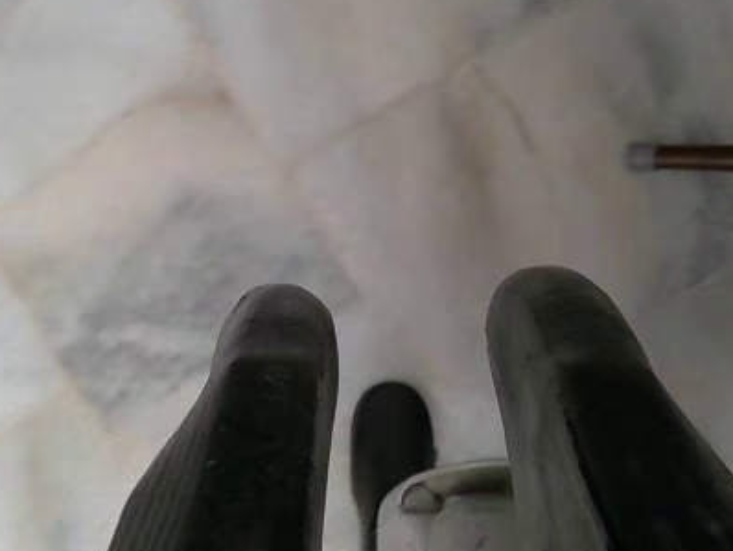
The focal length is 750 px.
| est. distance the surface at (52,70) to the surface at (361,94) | 0.275 m. |
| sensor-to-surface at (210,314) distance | 0.649 m. |
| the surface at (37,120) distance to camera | 0.656 m. |
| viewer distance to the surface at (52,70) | 0.659 m. |
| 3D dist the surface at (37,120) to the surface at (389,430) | 0.409 m. |
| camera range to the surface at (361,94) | 0.671 m. |
